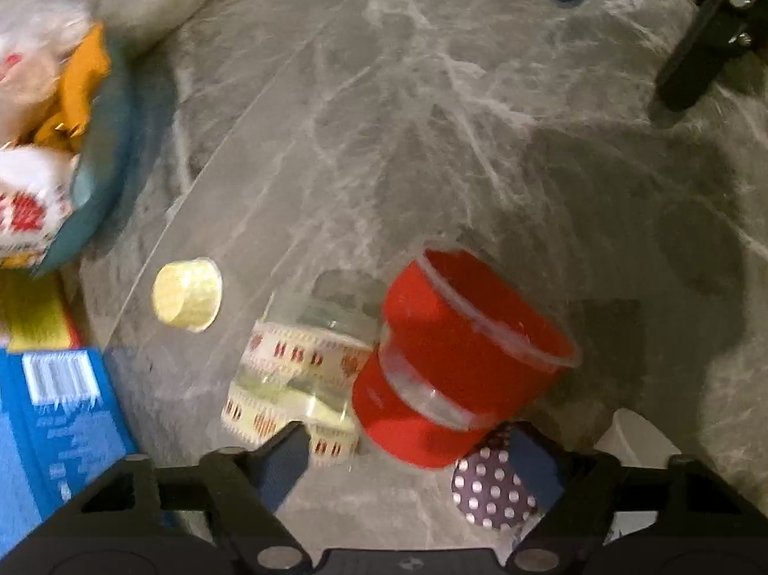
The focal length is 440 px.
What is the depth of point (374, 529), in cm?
22.2
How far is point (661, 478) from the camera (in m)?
0.09
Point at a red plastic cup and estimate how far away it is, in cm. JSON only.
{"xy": [466, 352], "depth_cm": 13.2}
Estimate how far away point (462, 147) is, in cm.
19.8
